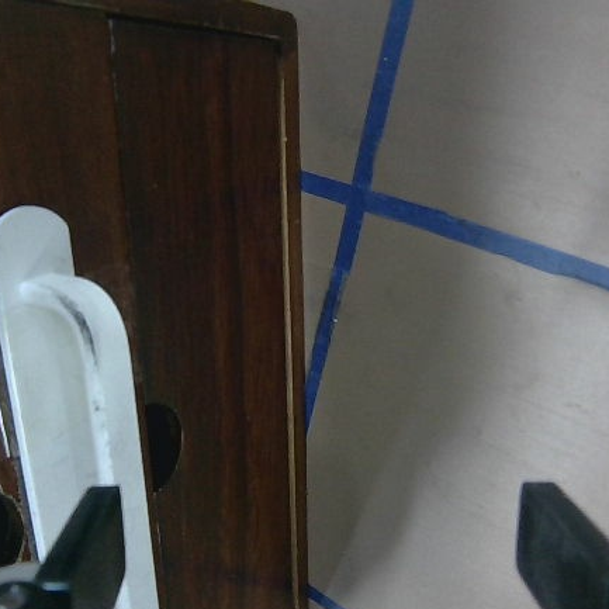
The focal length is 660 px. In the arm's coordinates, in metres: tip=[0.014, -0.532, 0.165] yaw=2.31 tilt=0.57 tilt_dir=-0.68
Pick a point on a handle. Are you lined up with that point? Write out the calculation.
Handle: pixel (63, 364)
Spot straight below the gripper: (498, 335)
Offset right in the image ≈ -0.095 m
Offset up in the image ≈ 0.016 m (measured parallel to the ground, though from here the point appears below the landing spot)
Image right, in the arm's axes = (cos(yaw), sin(yaw)) = (cos(2.31), sin(2.31)) = (-0.674, 0.739)
Image up, in the arm's axes = (-sin(yaw), cos(yaw)) = (-0.739, -0.674)
Move = offset right × image right + offset up × image up = -0.095 × (-0.674, 0.739) + 0.016 × (-0.739, -0.674) = (0.052, -0.081) m
New position = tip + move = (0.014, -0.532) + (0.052, -0.081) = (0.066, -0.613) m
Length of the move = √(0.052² + (-0.081)²) = 0.096 m
Lined up (within 0.02 m)? 0.096 ≥ 0.02, so no
